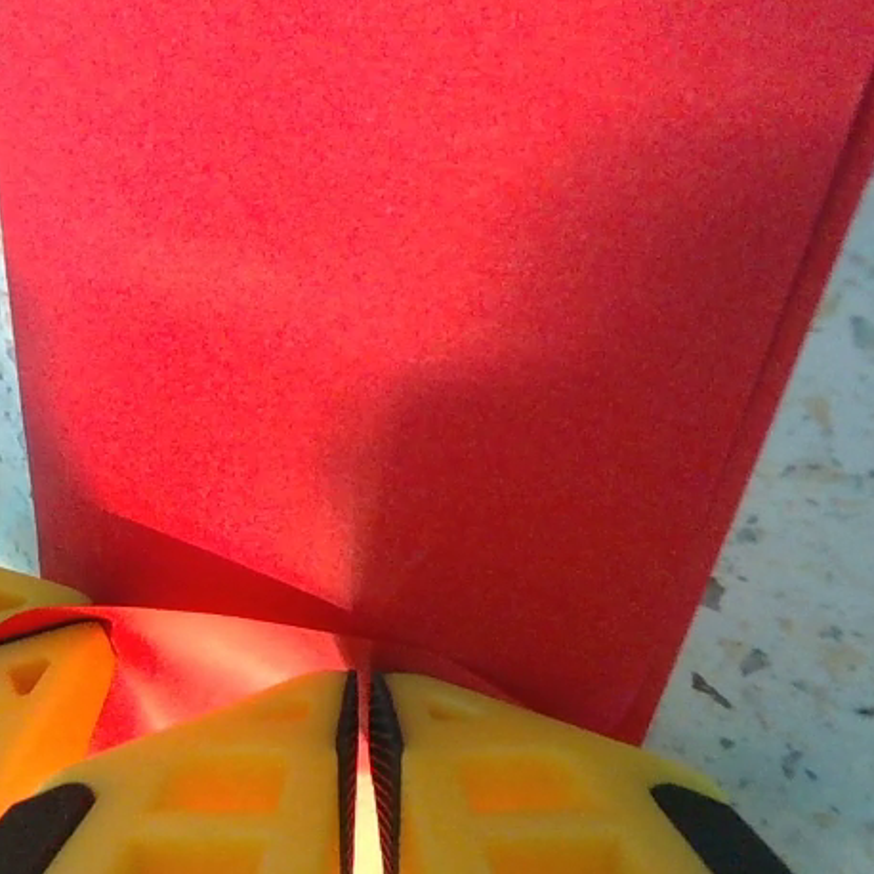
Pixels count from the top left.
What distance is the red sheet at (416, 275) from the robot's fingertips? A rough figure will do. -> Roughly 5 cm
